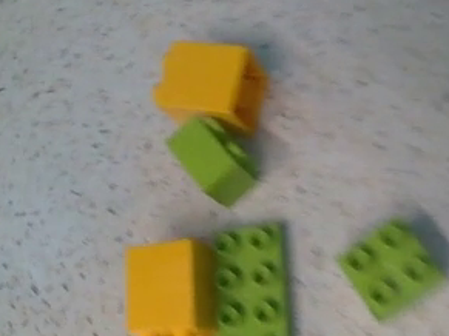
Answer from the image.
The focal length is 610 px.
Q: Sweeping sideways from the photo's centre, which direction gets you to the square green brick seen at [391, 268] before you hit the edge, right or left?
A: right
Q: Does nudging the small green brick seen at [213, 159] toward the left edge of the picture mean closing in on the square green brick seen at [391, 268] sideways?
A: no
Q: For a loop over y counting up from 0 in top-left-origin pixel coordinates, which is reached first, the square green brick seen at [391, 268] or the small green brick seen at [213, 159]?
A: the small green brick
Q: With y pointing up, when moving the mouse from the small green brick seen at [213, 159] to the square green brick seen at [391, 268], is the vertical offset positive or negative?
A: negative
